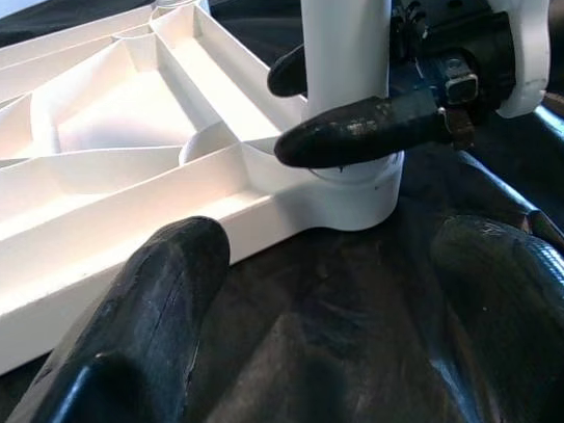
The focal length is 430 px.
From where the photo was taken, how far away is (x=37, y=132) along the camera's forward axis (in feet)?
0.959

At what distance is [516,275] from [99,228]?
182 mm

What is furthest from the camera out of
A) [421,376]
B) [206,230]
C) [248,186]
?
[248,186]

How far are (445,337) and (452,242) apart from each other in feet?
0.338

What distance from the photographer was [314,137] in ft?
0.538

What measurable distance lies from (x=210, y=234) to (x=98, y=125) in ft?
0.834

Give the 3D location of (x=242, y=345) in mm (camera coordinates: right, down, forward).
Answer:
(-17, 59, 189)

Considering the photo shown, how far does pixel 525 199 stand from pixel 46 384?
239mm

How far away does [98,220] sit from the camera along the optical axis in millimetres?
200

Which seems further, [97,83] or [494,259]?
[97,83]

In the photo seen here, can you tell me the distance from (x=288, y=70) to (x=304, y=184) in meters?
0.063

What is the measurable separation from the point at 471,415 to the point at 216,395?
0.323 ft

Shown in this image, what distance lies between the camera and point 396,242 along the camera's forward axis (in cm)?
21.4

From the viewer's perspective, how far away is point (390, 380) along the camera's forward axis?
16.8cm

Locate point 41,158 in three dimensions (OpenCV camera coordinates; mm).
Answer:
(-131, -29, 234)

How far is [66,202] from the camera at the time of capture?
9.54 inches

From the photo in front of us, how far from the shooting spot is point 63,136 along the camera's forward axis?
30.3cm

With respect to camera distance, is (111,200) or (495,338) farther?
(111,200)

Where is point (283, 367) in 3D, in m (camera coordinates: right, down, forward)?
(0.001, 0.065, 0.179)

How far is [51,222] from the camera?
0.192 m

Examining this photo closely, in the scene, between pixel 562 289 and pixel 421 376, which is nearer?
pixel 562 289

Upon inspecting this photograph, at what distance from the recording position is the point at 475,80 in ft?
0.510

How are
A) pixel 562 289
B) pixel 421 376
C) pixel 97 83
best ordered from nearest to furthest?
1. pixel 562 289
2. pixel 421 376
3. pixel 97 83
